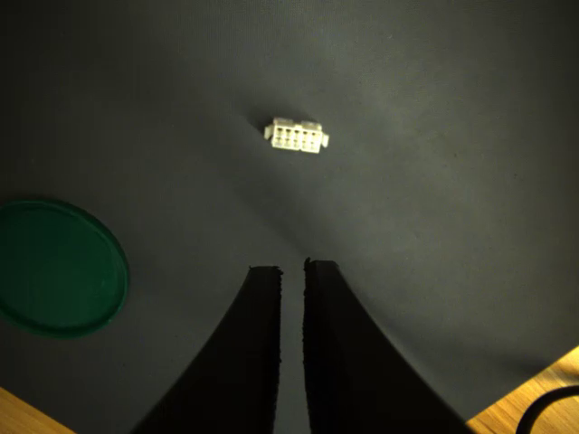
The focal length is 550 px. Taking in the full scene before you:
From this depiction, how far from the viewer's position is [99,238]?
10.89 inches

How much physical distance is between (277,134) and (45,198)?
0.387 feet

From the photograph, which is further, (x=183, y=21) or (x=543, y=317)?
(x=543, y=317)

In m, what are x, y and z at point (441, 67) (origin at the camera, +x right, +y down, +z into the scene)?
(0.069, -0.069, 0.254)

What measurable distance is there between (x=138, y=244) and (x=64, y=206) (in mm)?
40

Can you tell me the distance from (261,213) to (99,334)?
111 mm

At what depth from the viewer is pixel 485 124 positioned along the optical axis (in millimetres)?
263

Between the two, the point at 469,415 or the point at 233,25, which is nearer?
the point at 233,25

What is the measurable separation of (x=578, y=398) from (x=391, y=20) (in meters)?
0.240

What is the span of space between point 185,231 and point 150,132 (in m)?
0.052

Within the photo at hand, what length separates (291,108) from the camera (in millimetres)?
258

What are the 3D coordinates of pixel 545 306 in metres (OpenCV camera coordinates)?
(0.138, 0.049, 0.299)

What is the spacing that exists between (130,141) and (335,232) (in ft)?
0.360

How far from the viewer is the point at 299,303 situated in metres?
0.294

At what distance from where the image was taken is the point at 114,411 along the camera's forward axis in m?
0.315

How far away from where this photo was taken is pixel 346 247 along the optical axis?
28.4 centimetres

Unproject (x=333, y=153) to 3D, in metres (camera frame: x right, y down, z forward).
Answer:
(0.021, -0.031, 0.266)

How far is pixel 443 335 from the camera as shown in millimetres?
304

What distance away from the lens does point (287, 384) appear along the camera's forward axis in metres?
0.313

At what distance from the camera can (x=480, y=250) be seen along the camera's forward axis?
28.7 cm
